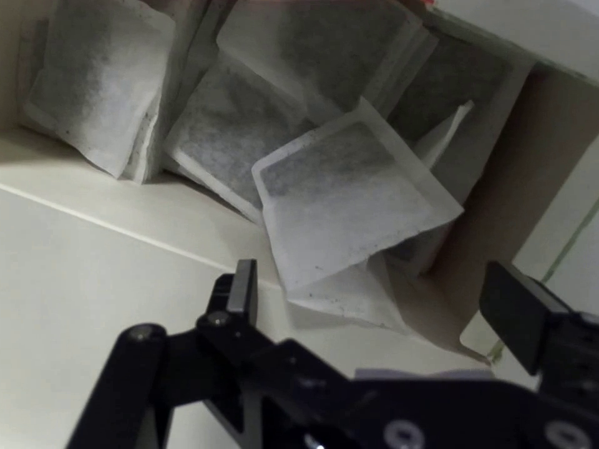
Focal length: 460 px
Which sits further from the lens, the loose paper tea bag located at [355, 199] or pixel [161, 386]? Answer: loose paper tea bag located at [355, 199]
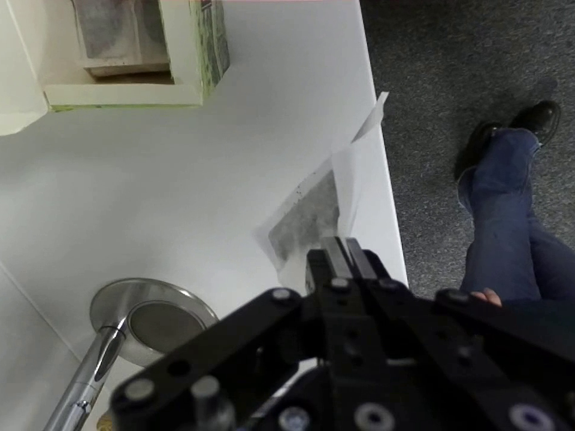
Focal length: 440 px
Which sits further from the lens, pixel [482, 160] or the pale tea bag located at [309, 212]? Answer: pixel [482, 160]
